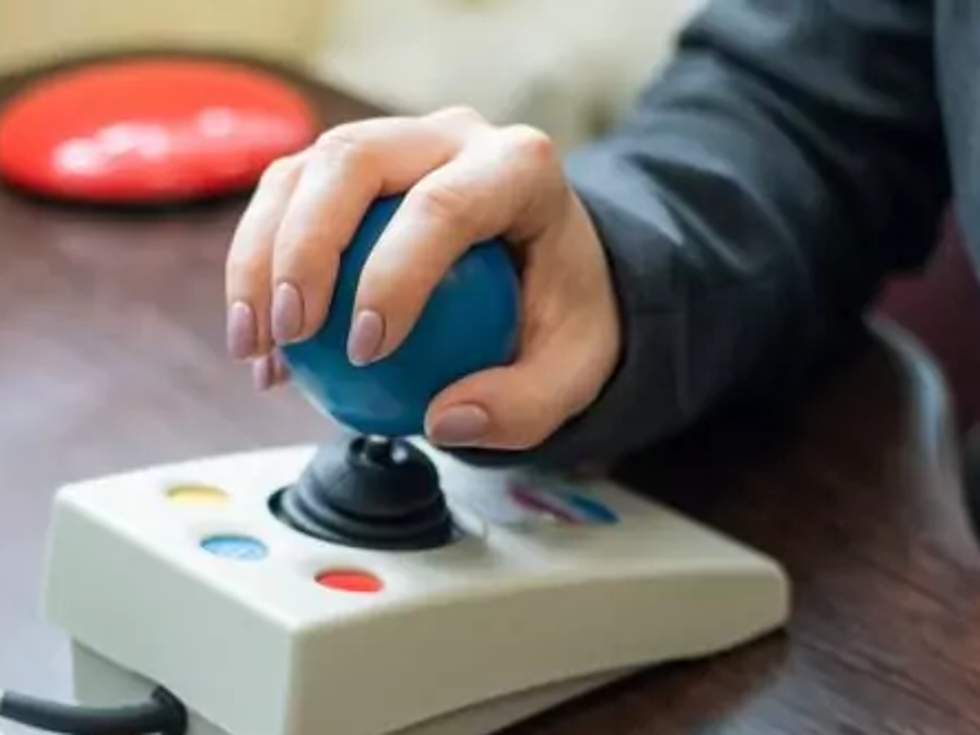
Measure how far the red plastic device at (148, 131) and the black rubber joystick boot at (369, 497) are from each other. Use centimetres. Roughly 34.2 centimetres.
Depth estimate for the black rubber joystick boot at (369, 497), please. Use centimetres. About 92.8 centimetres from the camera.
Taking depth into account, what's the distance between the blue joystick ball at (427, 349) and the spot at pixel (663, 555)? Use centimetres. That's roughly 8.2 centimetres.
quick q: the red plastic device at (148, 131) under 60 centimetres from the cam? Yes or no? no
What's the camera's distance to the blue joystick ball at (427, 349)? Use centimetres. 93.2 centimetres, roughly.
